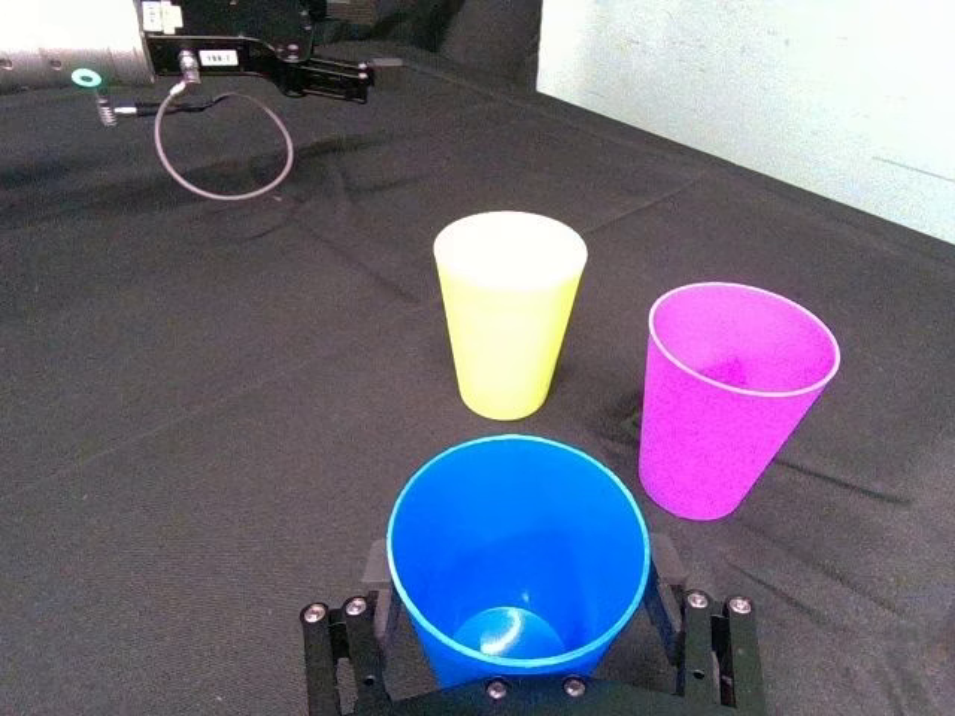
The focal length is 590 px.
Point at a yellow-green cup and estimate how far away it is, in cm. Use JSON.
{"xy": [508, 313], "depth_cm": 23.2}
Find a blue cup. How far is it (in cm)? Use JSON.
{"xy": [515, 554], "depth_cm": 18.8}
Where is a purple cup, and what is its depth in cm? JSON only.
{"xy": [731, 394], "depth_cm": 18.5}
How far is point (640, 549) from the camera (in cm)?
15.5
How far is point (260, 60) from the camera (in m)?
0.36
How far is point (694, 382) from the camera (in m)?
0.19
